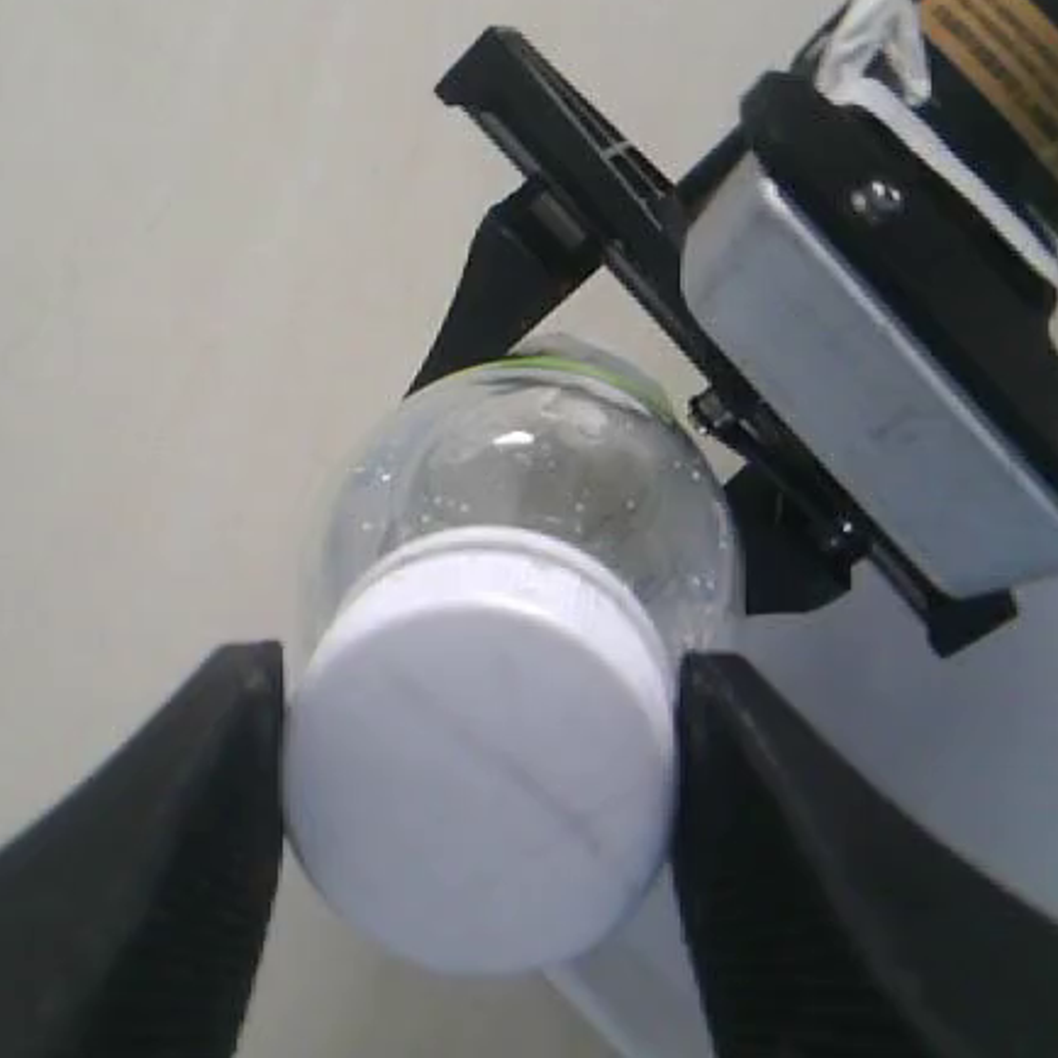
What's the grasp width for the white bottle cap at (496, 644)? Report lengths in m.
It measures about 0.034 m.

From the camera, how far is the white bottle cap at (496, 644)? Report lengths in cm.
10.3 cm from the camera.

